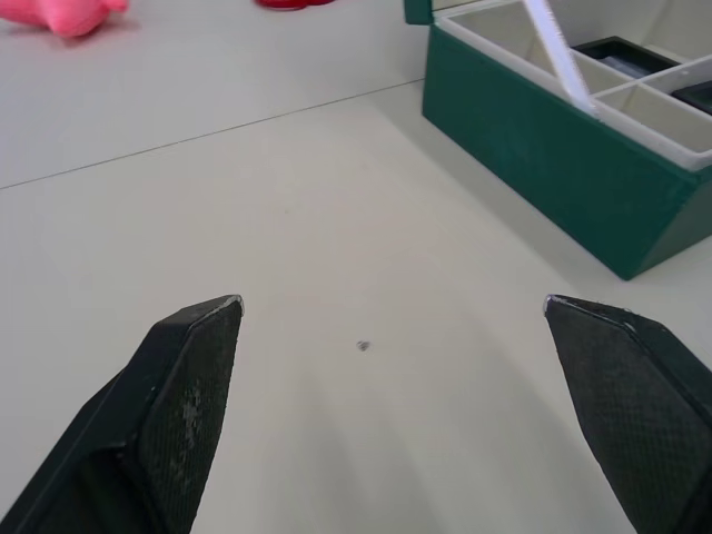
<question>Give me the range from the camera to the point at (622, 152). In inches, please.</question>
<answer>7.1 in.</answer>
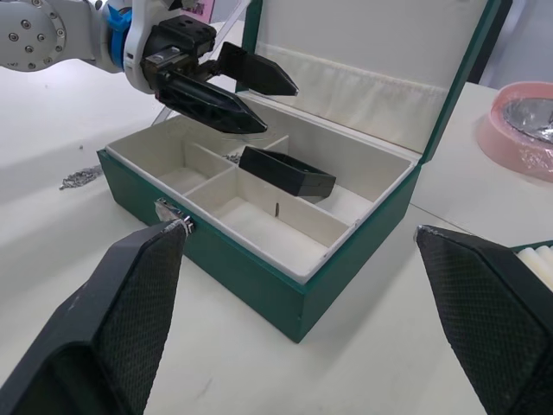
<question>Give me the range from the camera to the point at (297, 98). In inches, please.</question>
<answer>14.2 in.</answer>
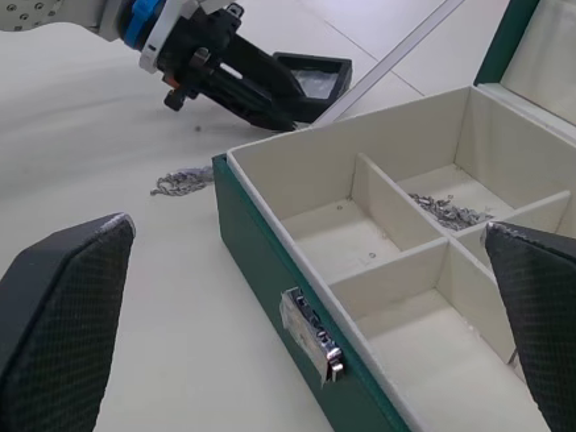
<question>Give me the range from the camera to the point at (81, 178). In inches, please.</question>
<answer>13.4 in.</answer>
